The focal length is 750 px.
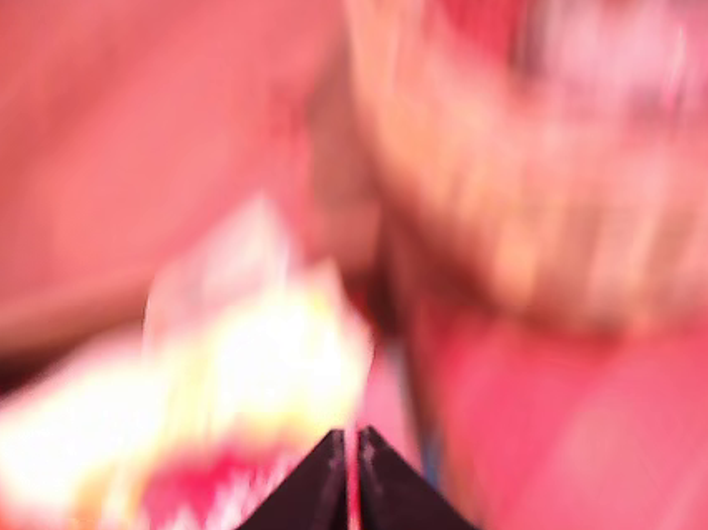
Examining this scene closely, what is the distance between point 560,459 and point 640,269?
0.082 meters

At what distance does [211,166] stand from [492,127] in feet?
0.533

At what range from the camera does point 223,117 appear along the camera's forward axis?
380 mm

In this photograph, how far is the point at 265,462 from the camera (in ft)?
0.784

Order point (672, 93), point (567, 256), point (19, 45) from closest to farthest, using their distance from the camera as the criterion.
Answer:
point (567, 256), point (672, 93), point (19, 45)

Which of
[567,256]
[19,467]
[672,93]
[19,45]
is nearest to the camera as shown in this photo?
[19,467]

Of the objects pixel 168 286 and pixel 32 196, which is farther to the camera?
pixel 32 196

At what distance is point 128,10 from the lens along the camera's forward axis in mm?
413

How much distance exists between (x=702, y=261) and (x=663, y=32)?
0.423ft

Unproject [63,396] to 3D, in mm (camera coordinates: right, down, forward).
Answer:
(-91, 41, 232)

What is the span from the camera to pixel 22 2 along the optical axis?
42.6cm

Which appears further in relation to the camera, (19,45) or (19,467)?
(19,45)

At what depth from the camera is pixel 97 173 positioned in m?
0.377

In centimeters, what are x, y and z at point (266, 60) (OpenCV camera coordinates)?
(-4.5, -10.5, 39.0)

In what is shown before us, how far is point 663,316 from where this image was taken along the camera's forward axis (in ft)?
1.052

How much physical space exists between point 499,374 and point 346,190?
111mm

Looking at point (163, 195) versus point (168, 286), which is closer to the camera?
point (168, 286)

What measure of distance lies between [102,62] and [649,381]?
312 mm

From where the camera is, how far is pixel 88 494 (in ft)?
0.753

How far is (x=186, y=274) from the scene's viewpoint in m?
0.239

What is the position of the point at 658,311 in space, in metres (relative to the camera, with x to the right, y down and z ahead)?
(0.127, 0.020, 0.320)

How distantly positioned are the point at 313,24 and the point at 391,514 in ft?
1.108

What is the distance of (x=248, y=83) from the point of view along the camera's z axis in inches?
15.18
